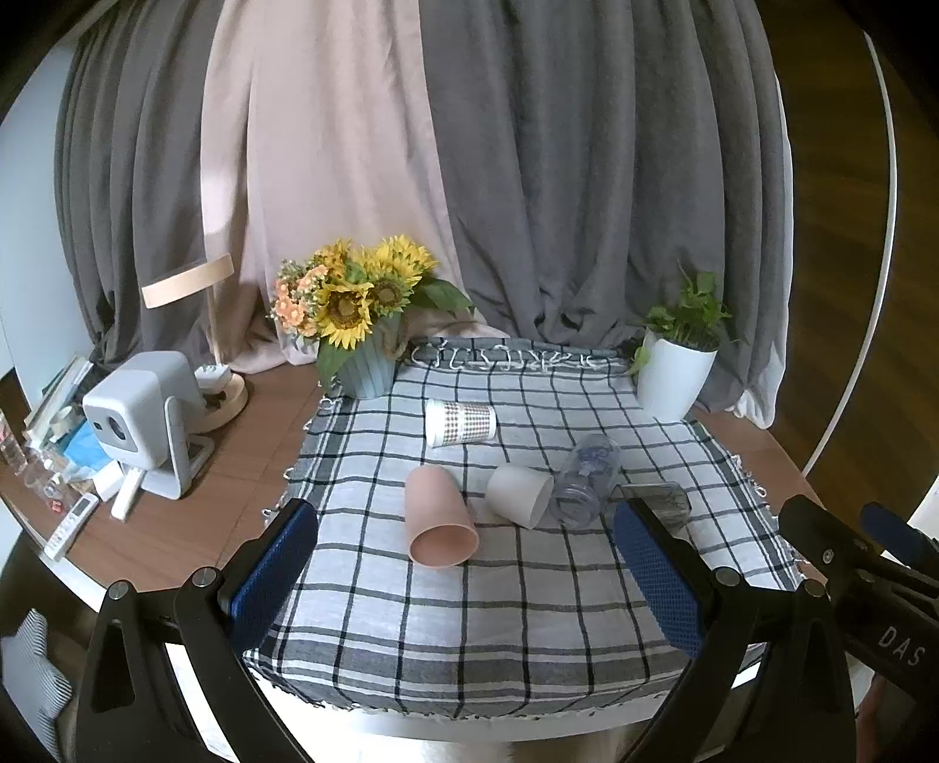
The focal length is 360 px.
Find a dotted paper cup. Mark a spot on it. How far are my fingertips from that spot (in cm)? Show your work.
Where the fingertips would meet: pixel (464, 492), depth ≈ 13.1 cm
Dotted paper cup: pixel (448, 422), depth ≈ 49.2 cm
Forward = object depth − fingertip depth = 49.2 − 13.1 = 36.1 cm
Right of the fingertips ≈ -2.3 cm
Down from the fingertips ≈ -0.2 cm
Total distance = √(forward² + right² + down²) = √(36.1² + (-2.3)² + (-0.2)²) = 36.2 cm
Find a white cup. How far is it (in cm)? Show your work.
Pixel: (516, 491)
Edge pixels: (508, 519), (527, 468)
Span in pixels = √((527 − 508)² + (519 − 468)²) = 54 px
True span ≈ 6.2 cm
Distance from the camera = focal length × true span ÷ span in pixels = 360 × 6.2 ÷ 54 = 41.3 cm
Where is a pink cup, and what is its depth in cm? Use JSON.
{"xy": [438, 523], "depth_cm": 32.8}
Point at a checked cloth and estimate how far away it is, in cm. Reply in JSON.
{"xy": [543, 624], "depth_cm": 30.1}
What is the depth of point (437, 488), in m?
0.38
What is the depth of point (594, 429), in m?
0.56
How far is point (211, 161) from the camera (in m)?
0.45
